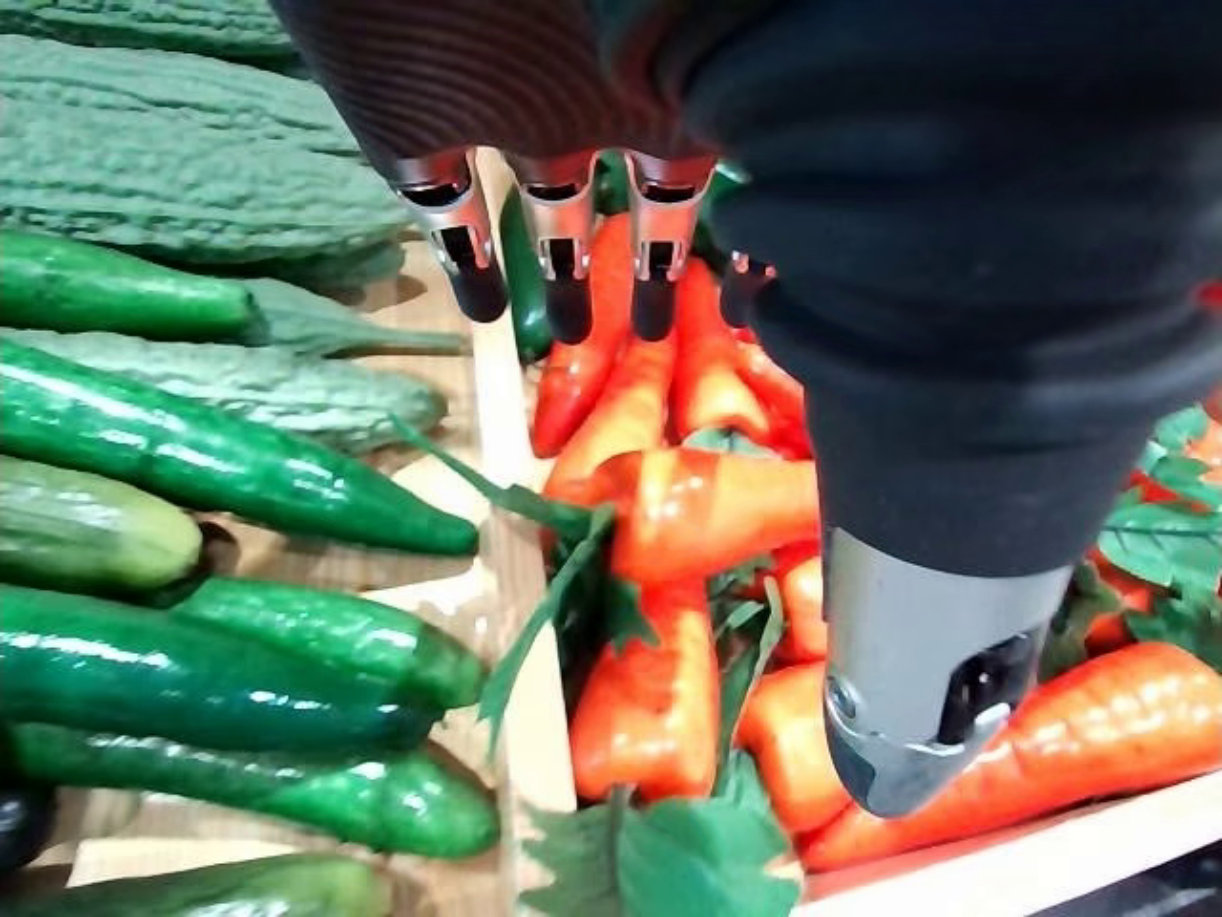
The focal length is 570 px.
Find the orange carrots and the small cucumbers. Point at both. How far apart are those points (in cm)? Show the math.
Orange carrots: at (669, 535), depth ≈ 16.9 cm
Small cucumbers: at (212, 459), depth ≈ 18.5 cm
Gap across the image ≈ 14.7 cm
Depth gap = 18.5 − 16.9 = 1.6 cm
Distance = √(gap across the image² + depth gap²) = √(14.7² + 1.6²) = 14.8 cm
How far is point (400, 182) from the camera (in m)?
0.10
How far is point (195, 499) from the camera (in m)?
0.19
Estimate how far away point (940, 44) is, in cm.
4.0
